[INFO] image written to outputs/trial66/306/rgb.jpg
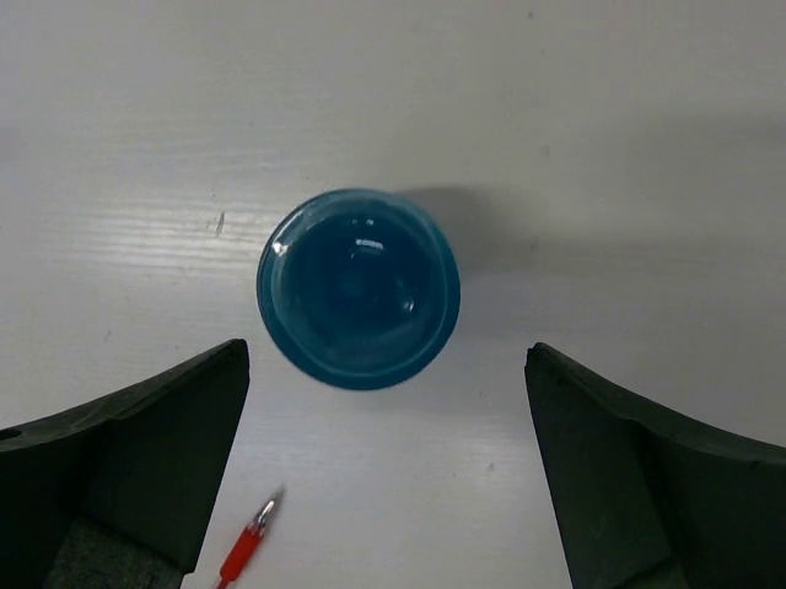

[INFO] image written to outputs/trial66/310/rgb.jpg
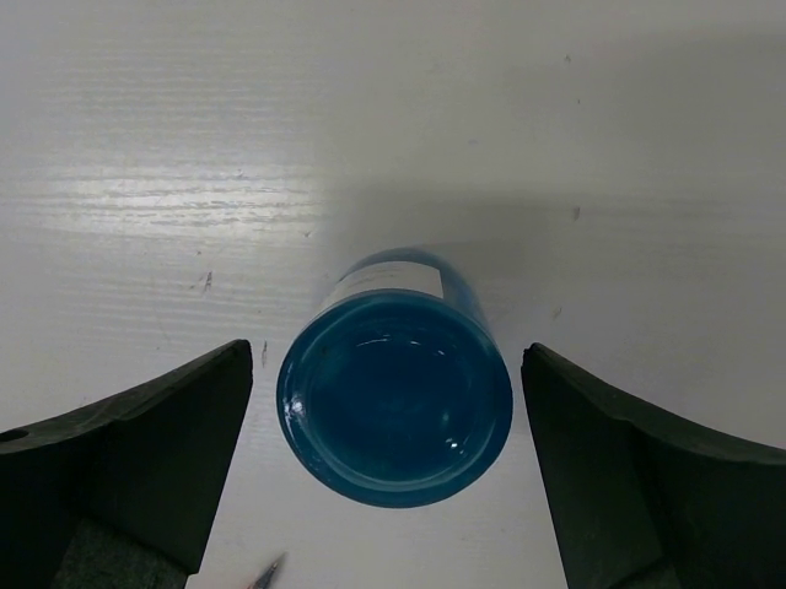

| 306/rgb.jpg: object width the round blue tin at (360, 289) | 6.4 centimeters |
